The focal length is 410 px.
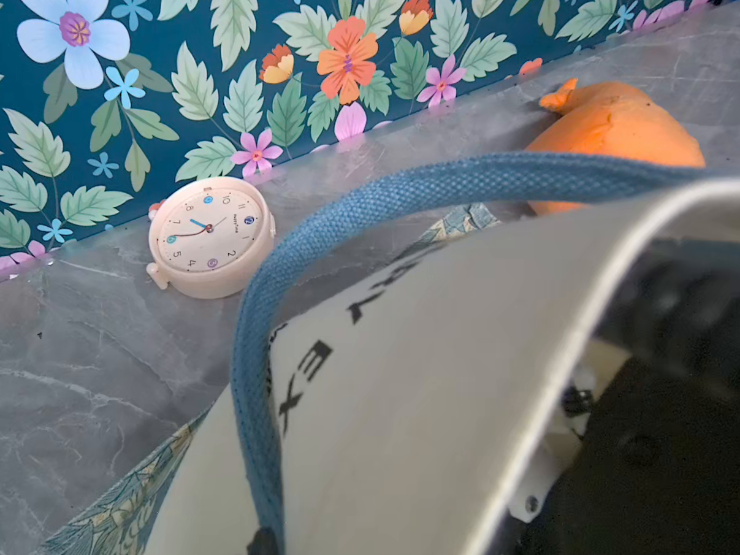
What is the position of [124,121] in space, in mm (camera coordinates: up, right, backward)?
(150, -252, -398)

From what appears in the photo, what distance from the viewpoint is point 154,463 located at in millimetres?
303

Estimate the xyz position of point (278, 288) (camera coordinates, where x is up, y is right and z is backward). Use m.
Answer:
(-0.004, -0.033, -0.140)

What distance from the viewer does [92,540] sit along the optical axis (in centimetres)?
26.7

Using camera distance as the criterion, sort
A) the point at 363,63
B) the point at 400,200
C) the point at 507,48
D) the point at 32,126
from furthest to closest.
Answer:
the point at 507,48, the point at 363,63, the point at 32,126, the point at 400,200

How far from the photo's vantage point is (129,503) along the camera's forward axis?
28.1 cm

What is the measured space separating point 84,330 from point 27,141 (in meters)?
0.184

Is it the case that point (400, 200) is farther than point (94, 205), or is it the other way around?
point (94, 205)

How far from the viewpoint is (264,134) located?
1.576 ft

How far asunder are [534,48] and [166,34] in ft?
1.451

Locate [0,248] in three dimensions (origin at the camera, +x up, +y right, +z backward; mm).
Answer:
(34, -431, -418)

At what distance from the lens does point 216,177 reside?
437 millimetres

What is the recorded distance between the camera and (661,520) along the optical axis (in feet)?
0.251

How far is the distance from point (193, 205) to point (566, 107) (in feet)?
1.358

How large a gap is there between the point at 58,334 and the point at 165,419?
16.2 centimetres

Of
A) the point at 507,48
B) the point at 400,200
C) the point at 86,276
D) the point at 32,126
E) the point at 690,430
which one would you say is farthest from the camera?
the point at 507,48

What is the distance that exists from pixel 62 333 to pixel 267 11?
36.2 centimetres

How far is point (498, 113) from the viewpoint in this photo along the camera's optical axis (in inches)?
21.49

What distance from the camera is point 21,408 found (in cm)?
32.9

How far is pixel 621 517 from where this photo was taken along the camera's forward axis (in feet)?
0.264

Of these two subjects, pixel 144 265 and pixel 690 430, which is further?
pixel 144 265

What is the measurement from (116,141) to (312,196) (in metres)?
0.216

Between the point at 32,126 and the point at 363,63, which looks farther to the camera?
the point at 363,63
